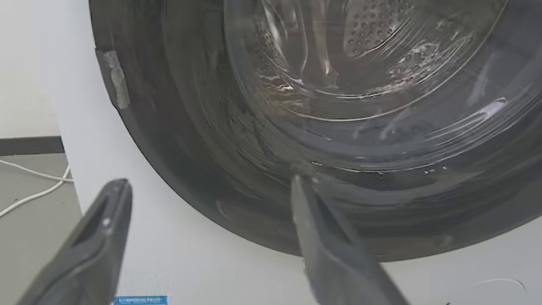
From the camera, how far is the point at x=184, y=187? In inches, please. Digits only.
14.3
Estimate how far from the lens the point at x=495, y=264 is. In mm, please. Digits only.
538
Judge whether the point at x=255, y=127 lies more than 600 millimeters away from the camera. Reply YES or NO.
NO
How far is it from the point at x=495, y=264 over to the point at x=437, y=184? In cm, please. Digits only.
20.5
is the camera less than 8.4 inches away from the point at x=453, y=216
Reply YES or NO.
NO
